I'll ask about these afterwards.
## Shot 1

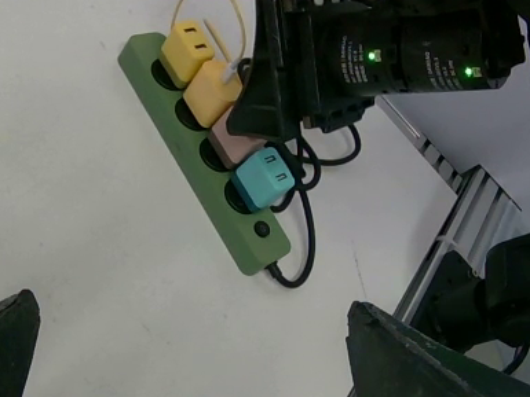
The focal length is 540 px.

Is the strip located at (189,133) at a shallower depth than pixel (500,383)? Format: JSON {"value": false}
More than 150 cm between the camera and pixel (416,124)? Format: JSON {"value": false}
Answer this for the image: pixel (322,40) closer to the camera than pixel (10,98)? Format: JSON {"value": true}
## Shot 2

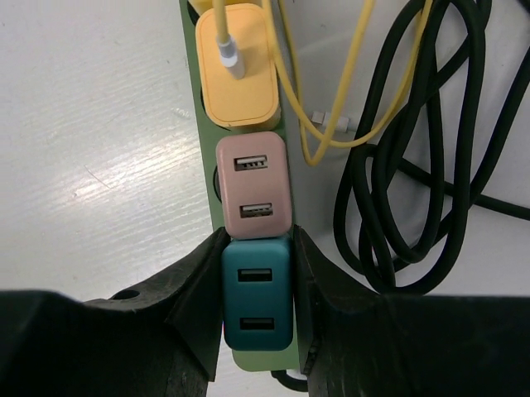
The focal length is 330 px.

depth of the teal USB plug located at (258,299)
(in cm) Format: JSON {"value_cm": 11.5}
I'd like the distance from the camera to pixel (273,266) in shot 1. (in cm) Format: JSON {"value_cm": 50.0}
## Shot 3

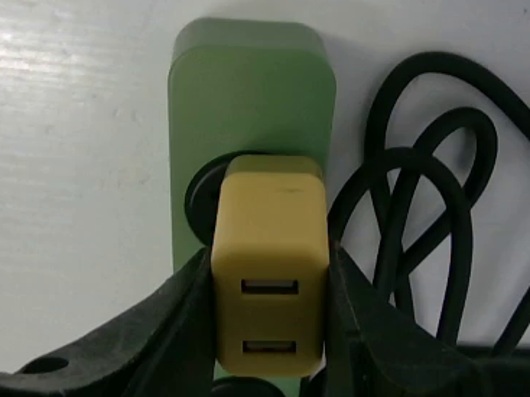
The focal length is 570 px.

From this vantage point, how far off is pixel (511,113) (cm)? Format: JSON {"value_cm": 18.0}
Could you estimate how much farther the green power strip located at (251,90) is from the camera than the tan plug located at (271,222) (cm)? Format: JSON {"value_cm": 2.3}
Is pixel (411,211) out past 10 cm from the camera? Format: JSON {"value": true}
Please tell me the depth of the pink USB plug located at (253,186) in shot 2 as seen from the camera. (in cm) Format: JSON {"value_cm": 11.4}
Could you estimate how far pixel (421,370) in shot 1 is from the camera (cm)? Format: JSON {"value_cm": 9.7}
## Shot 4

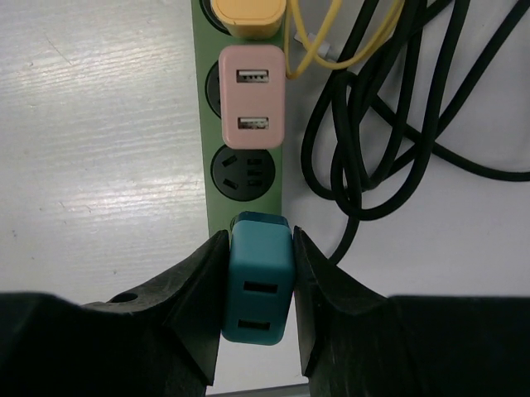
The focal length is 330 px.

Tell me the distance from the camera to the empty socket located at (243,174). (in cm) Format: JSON {"value_cm": 18.2}
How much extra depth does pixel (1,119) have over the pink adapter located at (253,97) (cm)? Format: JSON {"value_cm": 7.6}
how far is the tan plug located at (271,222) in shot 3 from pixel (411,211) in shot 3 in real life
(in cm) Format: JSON {"value_cm": 9.3}
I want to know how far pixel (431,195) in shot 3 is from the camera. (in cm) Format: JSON {"value_cm": 20.1}
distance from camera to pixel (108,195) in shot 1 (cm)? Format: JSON {"value_cm": 45.3}
